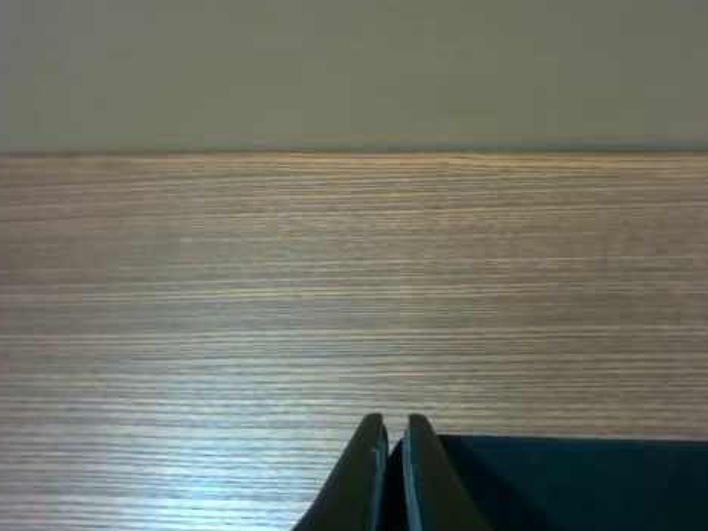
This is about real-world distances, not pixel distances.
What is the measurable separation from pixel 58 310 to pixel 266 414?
13.1 cm

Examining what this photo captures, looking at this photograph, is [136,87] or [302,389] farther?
[136,87]

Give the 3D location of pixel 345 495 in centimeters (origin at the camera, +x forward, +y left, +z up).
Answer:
(6.4, 0.1, -3.0)

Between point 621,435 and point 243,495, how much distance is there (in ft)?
0.486

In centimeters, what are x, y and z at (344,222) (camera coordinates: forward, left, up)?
(26.3, 0.5, 2.3)

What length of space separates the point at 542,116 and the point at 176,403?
22.1cm

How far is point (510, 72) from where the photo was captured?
0.226 m

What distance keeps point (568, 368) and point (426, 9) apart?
0.162 m

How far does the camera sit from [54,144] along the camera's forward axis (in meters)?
0.327

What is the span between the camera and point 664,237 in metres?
0.222

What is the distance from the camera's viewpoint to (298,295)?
24.3cm

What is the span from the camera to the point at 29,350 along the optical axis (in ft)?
0.837

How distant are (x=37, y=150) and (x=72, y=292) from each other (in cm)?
12.4

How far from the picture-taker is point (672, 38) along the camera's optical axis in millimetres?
197

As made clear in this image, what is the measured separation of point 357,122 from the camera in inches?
10.61

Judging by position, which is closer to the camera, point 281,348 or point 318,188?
point 281,348

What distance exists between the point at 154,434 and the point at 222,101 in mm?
169

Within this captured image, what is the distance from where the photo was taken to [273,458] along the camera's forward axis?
20.2 cm

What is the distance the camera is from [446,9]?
205 millimetres

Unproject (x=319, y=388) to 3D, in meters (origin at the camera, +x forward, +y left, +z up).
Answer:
(0.215, 0.014, -0.053)

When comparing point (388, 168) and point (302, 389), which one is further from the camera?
point (388, 168)
